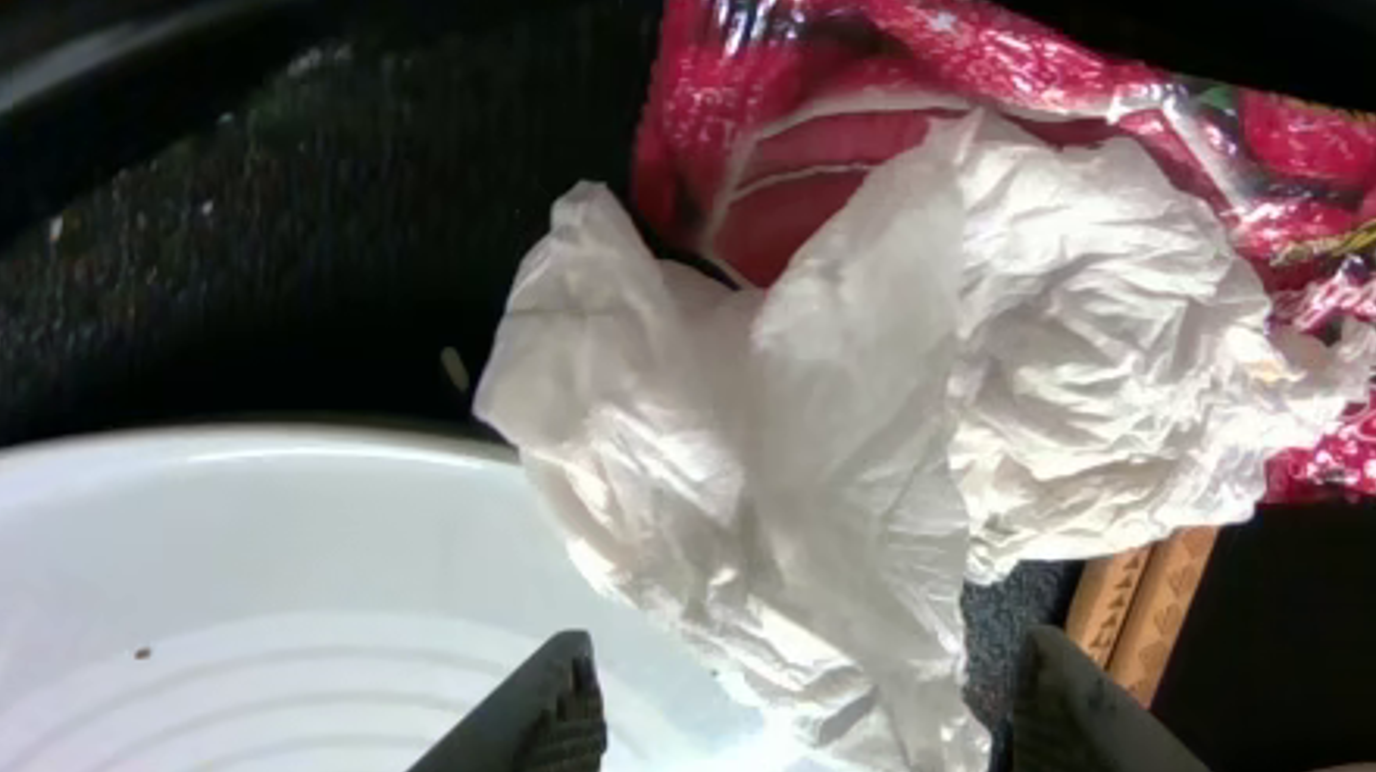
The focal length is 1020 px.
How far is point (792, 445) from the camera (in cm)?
9.8
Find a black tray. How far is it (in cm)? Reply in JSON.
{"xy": [192, 179], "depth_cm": 10.6}
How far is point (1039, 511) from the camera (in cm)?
12.1
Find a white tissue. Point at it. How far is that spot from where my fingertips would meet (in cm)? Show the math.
Where the fingertips would meet: at (804, 683), depth ≈ 9.5 cm
White tissue: at (1005, 389), depth ≈ 11.1 cm
Ahead = object depth - fingertip depth = 11.1 - 9.5 = 1.6 cm
Right of the fingertips ≈ 2.2 cm
Down from the fingertips ≈ -2.7 cm
Straight-line distance = √(ahead² + right² + down²) = √(1.6² + 2.2² + (-2.7)²) = 3.8 cm
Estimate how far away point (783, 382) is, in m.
0.098
